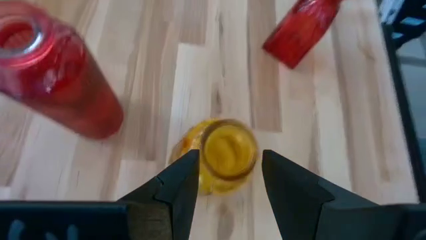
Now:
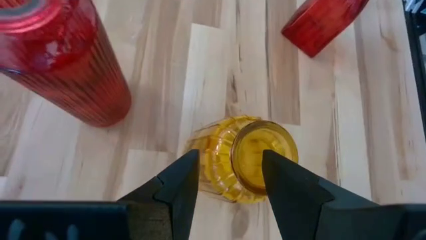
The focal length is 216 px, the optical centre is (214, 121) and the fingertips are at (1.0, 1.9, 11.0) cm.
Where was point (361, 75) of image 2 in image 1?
[341, 83]
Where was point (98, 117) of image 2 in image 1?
[92, 131]
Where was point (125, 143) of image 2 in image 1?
[118, 153]
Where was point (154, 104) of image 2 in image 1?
[145, 117]
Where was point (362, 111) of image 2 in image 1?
[342, 117]
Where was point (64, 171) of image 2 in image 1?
[63, 180]
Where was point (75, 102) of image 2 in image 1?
[72, 120]
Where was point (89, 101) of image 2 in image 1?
[84, 119]
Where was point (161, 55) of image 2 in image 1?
[150, 73]
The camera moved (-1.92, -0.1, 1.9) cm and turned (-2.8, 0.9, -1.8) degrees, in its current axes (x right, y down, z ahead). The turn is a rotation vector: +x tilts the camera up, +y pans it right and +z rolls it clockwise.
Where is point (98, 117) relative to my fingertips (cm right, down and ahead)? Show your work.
In image 1: (92, 131)
Lens distortion: small, but the point shifts too little to triangulate reliably
Depth ≈ 15.8 cm
Right of the camera = (x - centre x) * depth / focal length = (98 - 214) * 15.8 / 216 = -8.5 cm
Down from the camera = (y - centre y) * depth / focal length = (117 - 121) * 15.8 / 216 = -0.3 cm
From the fingertips = (right, down, depth) - fingertips = (-8.5, -0.3, 15.8) - (1.0, 1.9, 11.0) = (-9.5, -2.2, 4.8) cm
Between the fingers? no
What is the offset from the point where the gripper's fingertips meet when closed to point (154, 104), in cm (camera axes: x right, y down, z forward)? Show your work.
In image 1: (145, 117)
Lens distortion: small
With the camera's turn undone = (145, 117) rotated by (2.8, -0.9, 1.8) degrees = (141, 104)
Disparity in x = 141 - 154 = -13 px
Pixels from centre = 141 - 214 = -73 px
Depth = (focal length * move right - pixels from centre * move ahead) / disparity = (216 * (-1.92) - (-73) * 1.9) / (-13) = (-414.72 - (-138.7)) / (-13) = -276.02 / (-13) = 21.2 cm
Right of the camera = (x - centre x) * depth / focal length = (154 - 214) * 21.2 / 216 = -5.9 cm
Down from the camera = (y - centre y) * depth / focal length = (104 - 121) * 21.2 / 216 = -1.7 cm
From the fingertips = (right, down, depth) - fingertips = (-5.9, -1.7, 21.2) - (1.0, 1.9, 11.0) = (-6.9, -3.6, 10.2) cm
Between the fingers? no
